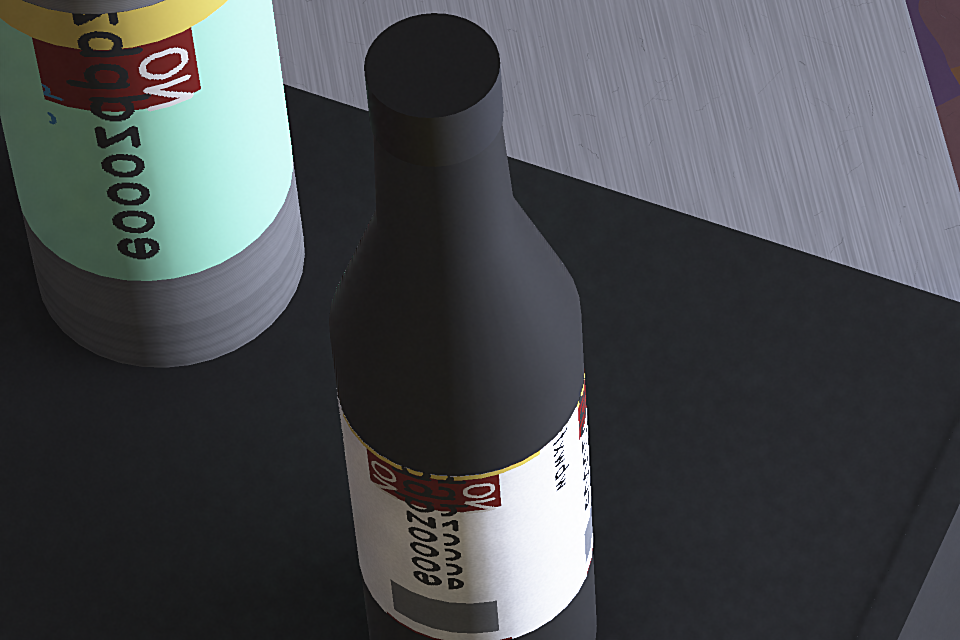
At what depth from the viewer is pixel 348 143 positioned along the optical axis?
1.21m

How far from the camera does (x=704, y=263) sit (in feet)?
3.85

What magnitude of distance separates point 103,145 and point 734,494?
0.20 m

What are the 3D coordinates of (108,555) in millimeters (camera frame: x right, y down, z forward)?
(-100, 63, 1125)

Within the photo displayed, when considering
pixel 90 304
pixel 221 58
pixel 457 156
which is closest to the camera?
pixel 457 156

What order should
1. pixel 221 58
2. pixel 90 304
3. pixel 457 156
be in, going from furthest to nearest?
pixel 90 304
pixel 221 58
pixel 457 156

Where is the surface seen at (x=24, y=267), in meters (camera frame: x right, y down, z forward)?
(-0.129, -0.015, 1.185)

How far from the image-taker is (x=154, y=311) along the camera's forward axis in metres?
1.14

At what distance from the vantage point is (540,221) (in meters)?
1.19

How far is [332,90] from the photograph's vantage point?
191.7cm

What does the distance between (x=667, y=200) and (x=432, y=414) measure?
0.90 metres

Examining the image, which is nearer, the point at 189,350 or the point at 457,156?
the point at 457,156

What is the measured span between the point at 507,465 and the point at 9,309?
230 millimetres

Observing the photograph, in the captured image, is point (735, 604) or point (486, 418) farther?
point (735, 604)

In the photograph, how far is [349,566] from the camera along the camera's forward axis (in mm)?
1119

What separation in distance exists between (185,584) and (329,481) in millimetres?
50

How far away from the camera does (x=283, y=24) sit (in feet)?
6.37

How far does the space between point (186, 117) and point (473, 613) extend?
0.492 ft

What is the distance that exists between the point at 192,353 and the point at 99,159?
0.09m

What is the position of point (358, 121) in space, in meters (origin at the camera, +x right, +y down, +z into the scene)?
(-0.035, -0.057, 1.210)

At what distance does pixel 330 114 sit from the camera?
3.978 feet

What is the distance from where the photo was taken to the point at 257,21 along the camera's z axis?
42.57 inches
